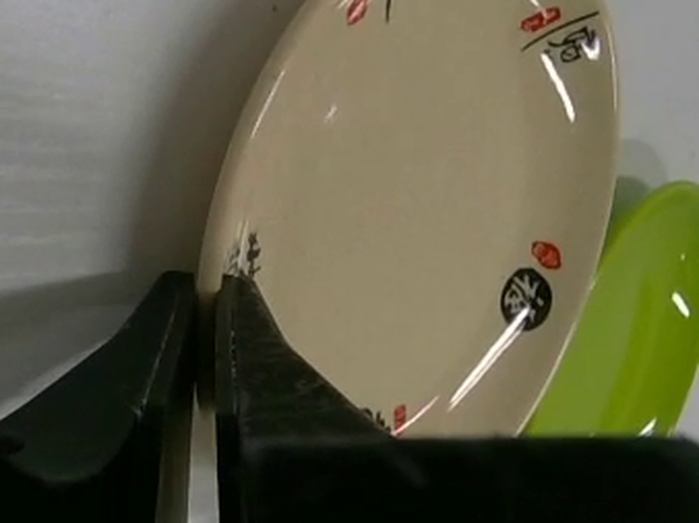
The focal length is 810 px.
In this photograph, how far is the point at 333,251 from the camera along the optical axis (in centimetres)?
17.0

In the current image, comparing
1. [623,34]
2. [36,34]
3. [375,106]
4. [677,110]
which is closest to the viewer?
[36,34]

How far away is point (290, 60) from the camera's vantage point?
0.452 feet

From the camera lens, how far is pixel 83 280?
0.426 ft

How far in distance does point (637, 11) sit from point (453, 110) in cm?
11.2

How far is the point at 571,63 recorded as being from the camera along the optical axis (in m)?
0.21

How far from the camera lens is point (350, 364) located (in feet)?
0.61

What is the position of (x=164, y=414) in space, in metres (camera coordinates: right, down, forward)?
(-0.020, 0.016, 0.086)

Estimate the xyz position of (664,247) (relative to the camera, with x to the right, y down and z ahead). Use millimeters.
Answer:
(114, -6, 314)

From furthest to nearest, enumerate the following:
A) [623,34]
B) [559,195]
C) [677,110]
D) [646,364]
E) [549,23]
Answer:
[646,364] > [677,110] > [623,34] > [559,195] > [549,23]

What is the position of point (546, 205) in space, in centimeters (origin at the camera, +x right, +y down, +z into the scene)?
(5.2, -1.5, 22.5)

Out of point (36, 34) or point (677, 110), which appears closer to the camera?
point (36, 34)

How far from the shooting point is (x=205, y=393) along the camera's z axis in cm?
13.7

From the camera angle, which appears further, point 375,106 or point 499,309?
point 499,309

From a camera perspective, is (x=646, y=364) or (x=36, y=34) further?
(x=646, y=364)

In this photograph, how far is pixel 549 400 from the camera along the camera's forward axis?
11.00 inches

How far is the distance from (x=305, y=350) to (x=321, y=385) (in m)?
0.08

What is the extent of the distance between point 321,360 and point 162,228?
55 mm

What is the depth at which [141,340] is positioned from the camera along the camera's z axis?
10.6 centimetres

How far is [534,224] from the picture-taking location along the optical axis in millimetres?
226

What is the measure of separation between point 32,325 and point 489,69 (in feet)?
0.39

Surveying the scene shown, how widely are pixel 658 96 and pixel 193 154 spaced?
211mm

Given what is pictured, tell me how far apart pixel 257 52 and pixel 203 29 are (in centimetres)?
1.3
